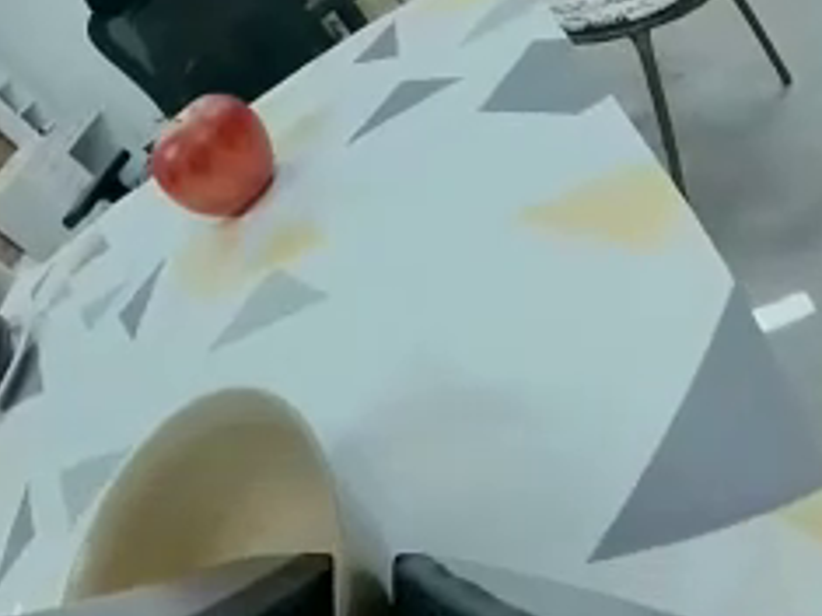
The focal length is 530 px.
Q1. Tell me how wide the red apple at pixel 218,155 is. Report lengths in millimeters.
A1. 76 mm, roughly.

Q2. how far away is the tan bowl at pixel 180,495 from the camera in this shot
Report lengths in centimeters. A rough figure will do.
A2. The depth is 15 cm.

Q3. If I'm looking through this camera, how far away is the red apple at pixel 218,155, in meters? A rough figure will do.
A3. It's roughly 0.31 m from the lens.

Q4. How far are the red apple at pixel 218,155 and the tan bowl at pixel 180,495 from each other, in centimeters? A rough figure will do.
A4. approx 22 cm

